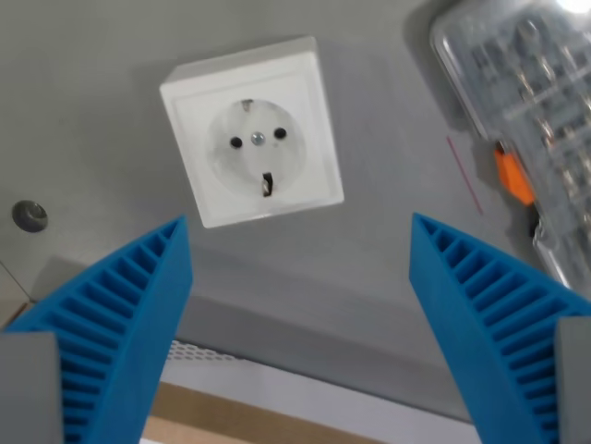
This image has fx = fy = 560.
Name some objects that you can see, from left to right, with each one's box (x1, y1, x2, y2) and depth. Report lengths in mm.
1. white power socket: [161, 37, 344, 228]; 233 mm
2. clear plastic organizer box: [431, 0, 591, 297]; 238 mm

